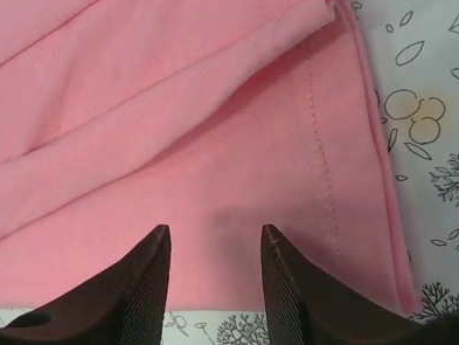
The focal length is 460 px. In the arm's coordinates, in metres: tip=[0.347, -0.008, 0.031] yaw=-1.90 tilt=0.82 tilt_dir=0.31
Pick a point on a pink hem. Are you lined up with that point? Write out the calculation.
Pink hem: pixel (308, 21)
Going straight down, the gripper lands at: (244, 218)
Gap right in the picture ≈ 0.027 m
Gap up in the picture ≈ 0.065 m
Picture right, in the arm's axes = (cos(yaw), sin(yaw)) = (cos(-1.90), sin(-1.90)) = (-0.323, -0.946)
Picture up, in the arm's axes = (-sin(yaw), cos(yaw)) = (0.946, -0.323)
Move = gap right × picture right + gap up × picture up = 0.027 × (-0.323, -0.946) + 0.065 × (0.946, -0.323) = (0.053, -0.047) m
Goal = tip + move = (0.347, -0.008) + (0.053, -0.047) = (0.400, -0.055) m
Length of the move = √(0.053² + (-0.047)²) = 0.071 m
Lined up (within 0.02 m)? 0.071 ≥ 0.02, so no
